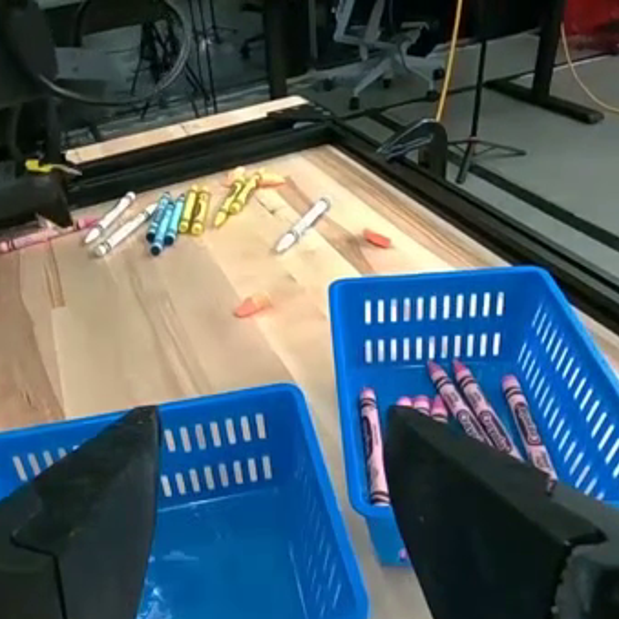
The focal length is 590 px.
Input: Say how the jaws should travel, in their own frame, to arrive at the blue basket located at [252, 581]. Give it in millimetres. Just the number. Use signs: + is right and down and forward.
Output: 1, 135, 103
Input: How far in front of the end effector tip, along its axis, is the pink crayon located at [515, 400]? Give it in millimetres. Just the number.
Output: 175
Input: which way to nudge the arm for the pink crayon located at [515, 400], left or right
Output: right
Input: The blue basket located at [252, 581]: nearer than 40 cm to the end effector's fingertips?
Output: yes
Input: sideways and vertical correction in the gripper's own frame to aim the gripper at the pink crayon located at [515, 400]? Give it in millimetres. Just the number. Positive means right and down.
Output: 138, 86
